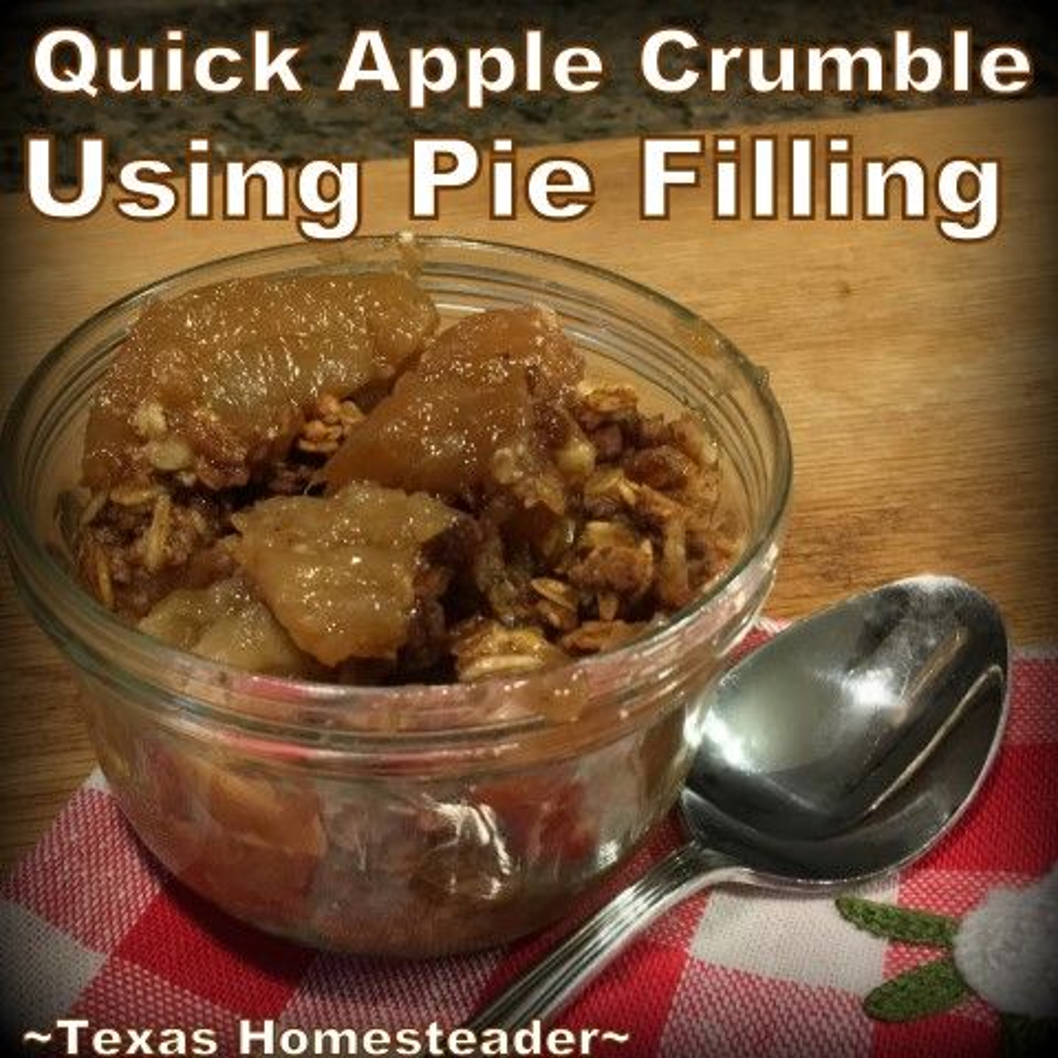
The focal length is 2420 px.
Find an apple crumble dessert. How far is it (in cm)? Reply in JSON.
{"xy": [386, 486], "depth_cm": 28.9}
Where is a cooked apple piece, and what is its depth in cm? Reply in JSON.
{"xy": [243, 371], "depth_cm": 29.8}
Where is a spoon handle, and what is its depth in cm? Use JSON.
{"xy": [602, 937], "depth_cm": 29.9}
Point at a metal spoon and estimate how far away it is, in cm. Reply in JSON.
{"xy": [816, 765], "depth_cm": 33.0}
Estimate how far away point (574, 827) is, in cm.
29.0
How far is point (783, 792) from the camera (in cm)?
32.7
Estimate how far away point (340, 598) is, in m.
0.272
